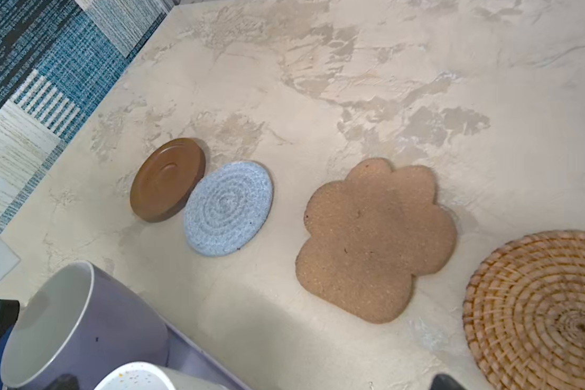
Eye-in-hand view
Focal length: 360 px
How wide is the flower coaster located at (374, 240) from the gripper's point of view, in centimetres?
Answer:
My estimate is 11.6 cm.
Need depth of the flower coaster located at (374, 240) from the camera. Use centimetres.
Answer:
Maybe 27.2 cm.
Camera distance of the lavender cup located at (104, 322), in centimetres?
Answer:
I'd estimate 25.7 cm.
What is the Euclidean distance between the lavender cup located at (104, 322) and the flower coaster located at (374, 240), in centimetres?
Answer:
That's roughly 20.7 cm.
